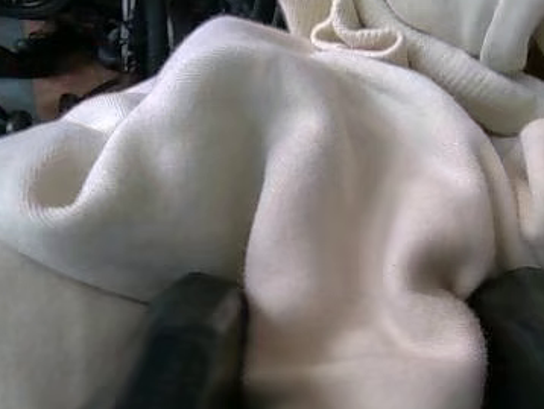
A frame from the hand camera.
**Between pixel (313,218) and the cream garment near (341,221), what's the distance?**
around 0.004 meters

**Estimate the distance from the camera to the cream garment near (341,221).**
around 0.091 meters

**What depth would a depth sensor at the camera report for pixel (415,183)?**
around 0.096 meters

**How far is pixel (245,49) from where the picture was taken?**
around 0.102 meters

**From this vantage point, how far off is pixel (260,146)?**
around 0.096 meters

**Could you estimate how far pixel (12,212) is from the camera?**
around 0.086 meters

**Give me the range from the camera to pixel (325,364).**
around 0.080 meters

